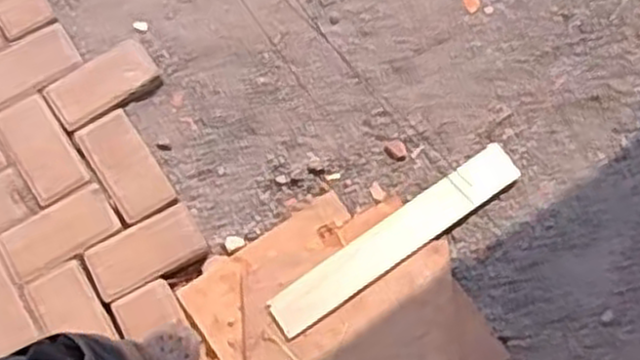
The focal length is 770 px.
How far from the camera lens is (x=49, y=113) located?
4.748 feet

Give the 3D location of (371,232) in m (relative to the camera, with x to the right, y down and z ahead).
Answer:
(0.096, 0.099, 1.438)

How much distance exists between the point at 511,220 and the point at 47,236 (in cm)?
86.3

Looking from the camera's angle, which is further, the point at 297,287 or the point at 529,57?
the point at 529,57

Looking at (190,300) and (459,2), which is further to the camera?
(459,2)

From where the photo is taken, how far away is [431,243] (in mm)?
1440

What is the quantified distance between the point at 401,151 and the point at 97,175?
57.8cm

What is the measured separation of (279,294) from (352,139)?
337 mm

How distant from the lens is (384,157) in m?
1.49

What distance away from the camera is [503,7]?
1.59 meters

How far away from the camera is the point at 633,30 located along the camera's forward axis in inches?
62.09

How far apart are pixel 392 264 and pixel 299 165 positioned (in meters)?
0.26

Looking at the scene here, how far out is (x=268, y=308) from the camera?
1.39 meters

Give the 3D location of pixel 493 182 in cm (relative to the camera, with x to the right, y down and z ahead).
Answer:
(33.3, 0.6, 147.3)

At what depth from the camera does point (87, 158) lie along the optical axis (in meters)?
1.43

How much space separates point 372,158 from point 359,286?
0.25 meters

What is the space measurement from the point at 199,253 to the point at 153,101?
1.027 feet

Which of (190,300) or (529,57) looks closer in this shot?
(190,300)

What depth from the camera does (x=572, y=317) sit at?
4.651 feet

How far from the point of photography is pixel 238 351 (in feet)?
4.57

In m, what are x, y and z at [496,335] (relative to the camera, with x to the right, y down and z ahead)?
(0.324, 0.285, 1.405)
